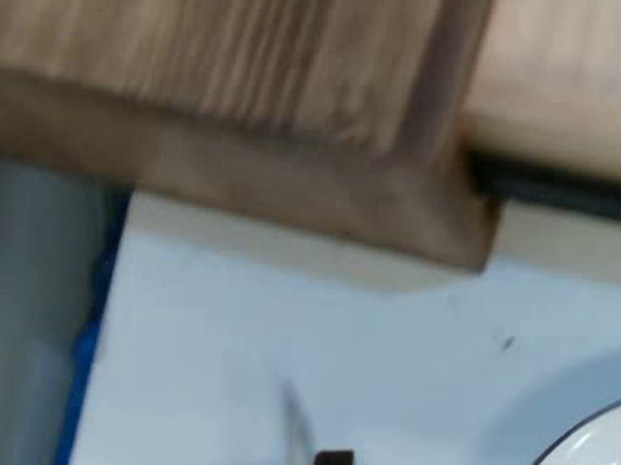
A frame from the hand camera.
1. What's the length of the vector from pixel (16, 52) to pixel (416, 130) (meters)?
0.147 m.
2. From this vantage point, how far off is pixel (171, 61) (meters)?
0.373 m.
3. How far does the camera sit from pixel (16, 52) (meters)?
0.391 m.
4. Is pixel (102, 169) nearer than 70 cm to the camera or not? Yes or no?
Yes.
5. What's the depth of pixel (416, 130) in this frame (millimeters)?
344 mm.
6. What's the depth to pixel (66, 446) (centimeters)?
74.2 cm.
